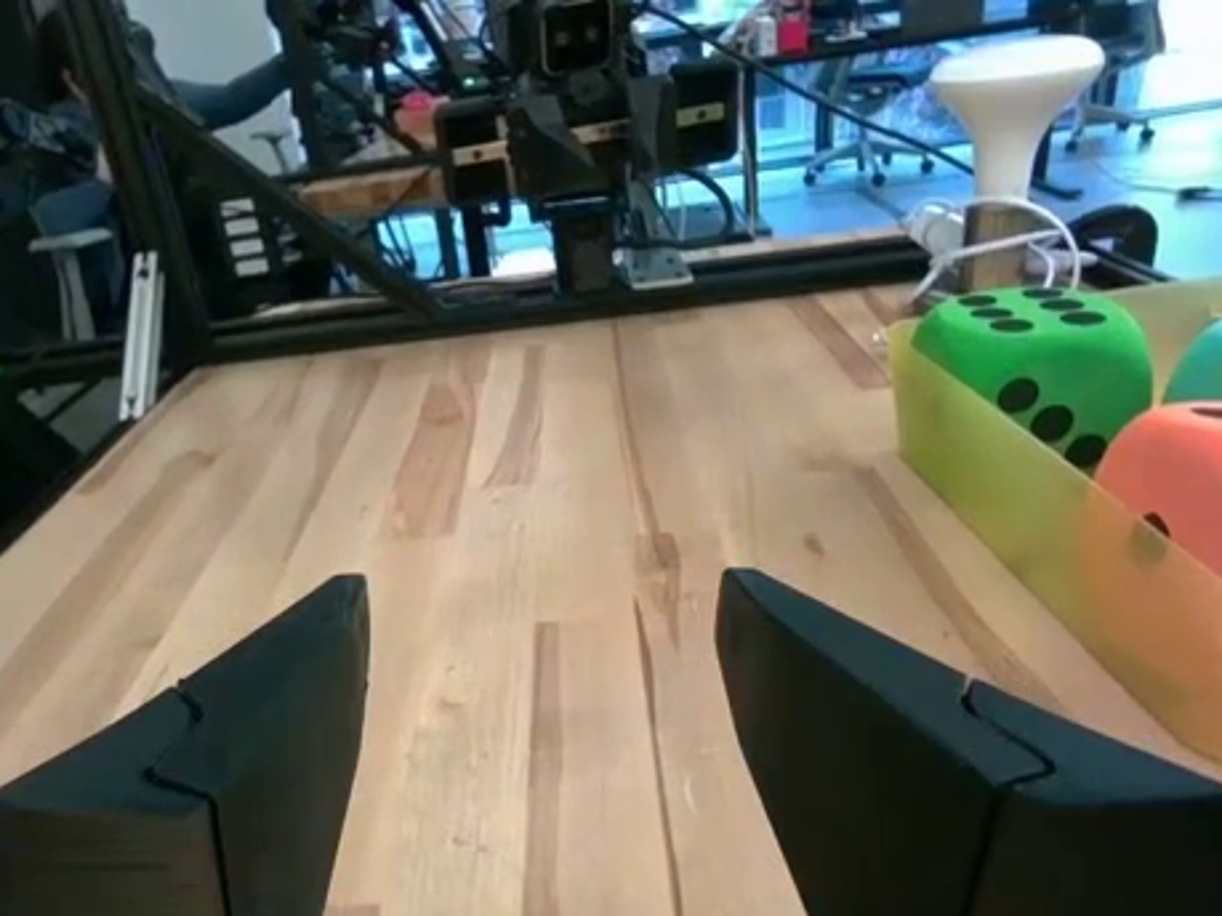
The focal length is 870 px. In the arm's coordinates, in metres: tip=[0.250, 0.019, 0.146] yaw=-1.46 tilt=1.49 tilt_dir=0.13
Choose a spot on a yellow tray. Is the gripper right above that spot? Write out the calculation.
Yellow tray: pixel (1220, 653)
Where the gripper would land: below the picture
Error right in the picture: about 0.180 m
Error up in the picture: about 0.111 m
Picture right, in the arm's axes = (cos(yaw), sin(yaw)) = (cos(-1.46), sin(-1.46)) = (0.111, -0.994)
Picture up, in the arm's axes = (-sin(yaw), cos(yaw)) = (0.994, 0.111)
Move = error right * picture right + error up * picture up = 0.180 * (0.111, -0.994) + 0.111 * (0.994, 0.111) = (0.130, -0.167) m
New position = tip + move = (0.250, 0.019) + (0.130, -0.167) = (0.380, -0.148) m
Distance to move = sqrt(0.130^2 + (-0.167)^2) = 0.212 m
Lined up (within 0.02 m)? 0.212 >= 0.02, so no
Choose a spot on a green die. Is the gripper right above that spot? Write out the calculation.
Green die: pixel (1044, 347)
Where the gripper would land: below the picture
Error right in the picture: about 0.214 m
Error up in the picture: about 0.264 m
Picture right, in the arm's axes = (cos(yaw), sin(yaw)) = (cos(-1.46), sin(-1.46)) = (0.111, -0.994)
Picture up, in the arm's axes = (-sin(yaw), cos(yaw)) = (0.994, 0.111)
Move = error right * picture right + error up * picture up = 0.214 * (0.111, -0.994) + 0.264 * (0.994, 0.111) = (0.286, -0.183) m
New position = tip + move = (0.250, 0.019) + (0.286, -0.183) = (0.536, -0.164) m
Distance to move = sqrt(0.286^2 + (-0.183)^2) = 0.340 m
Lined up (within 0.02 m)? 0.340 >= 0.02, so no
